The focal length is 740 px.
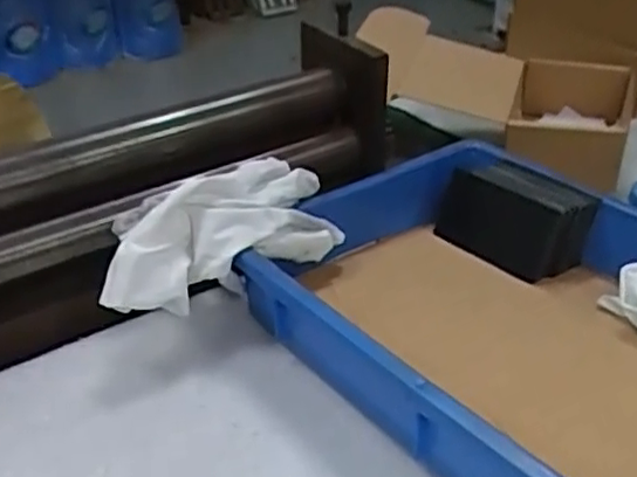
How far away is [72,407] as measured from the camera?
440 mm

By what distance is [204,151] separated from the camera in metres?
0.516

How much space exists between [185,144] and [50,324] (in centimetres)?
15.1

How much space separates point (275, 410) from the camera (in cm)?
42.7

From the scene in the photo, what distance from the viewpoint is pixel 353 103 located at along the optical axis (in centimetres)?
55.4

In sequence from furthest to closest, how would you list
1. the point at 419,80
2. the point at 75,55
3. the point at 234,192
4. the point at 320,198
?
the point at 75,55
the point at 419,80
the point at 320,198
the point at 234,192

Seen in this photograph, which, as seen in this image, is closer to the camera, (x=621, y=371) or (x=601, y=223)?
(x=621, y=371)

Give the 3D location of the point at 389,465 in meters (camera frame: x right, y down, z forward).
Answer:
(0.038, 0.121, 0.391)

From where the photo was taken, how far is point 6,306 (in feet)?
1.527

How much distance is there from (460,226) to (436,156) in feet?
0.196

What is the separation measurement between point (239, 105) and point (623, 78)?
1.135 ft

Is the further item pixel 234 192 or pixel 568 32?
pixel 568 32

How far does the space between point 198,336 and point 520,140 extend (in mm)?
294

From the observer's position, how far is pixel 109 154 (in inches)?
19.15

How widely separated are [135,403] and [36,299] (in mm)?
99

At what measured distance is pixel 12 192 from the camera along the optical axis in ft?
1.507

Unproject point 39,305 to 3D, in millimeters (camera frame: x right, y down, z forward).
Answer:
(-181, 44, 475)

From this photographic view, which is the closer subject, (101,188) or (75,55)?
(101,188)

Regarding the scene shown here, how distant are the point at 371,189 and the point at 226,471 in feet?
0.725

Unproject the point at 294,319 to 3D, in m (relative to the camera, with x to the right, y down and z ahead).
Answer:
(-0.014, 0.049, 0.442)

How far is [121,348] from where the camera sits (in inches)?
18.84

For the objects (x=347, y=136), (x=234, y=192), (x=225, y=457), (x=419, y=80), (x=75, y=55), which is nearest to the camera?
(x=225, y=457)

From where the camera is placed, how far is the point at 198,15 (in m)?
2.185
